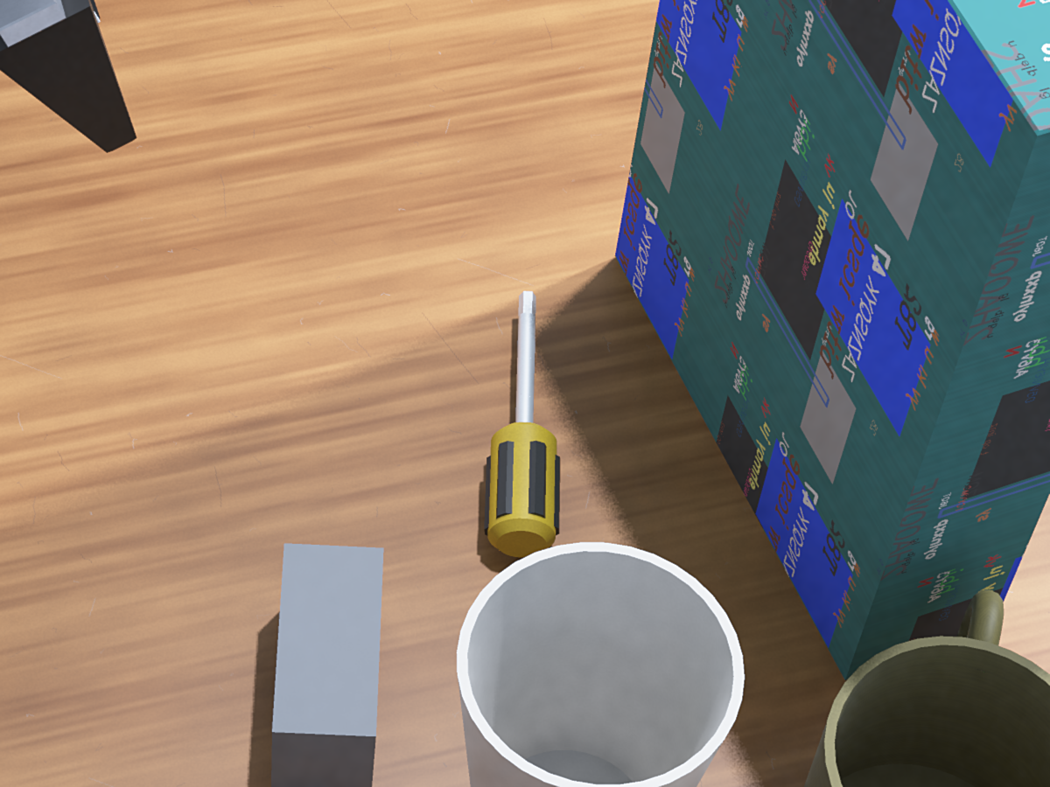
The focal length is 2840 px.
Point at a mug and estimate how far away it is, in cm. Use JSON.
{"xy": [941, 713], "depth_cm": 89.5}
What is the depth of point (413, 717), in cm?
92.3
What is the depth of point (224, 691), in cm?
92.3
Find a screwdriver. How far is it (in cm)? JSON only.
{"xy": [523, 463], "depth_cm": 95.5}
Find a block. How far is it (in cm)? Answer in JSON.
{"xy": [327, 666], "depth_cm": 88.5}
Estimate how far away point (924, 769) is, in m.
0.923
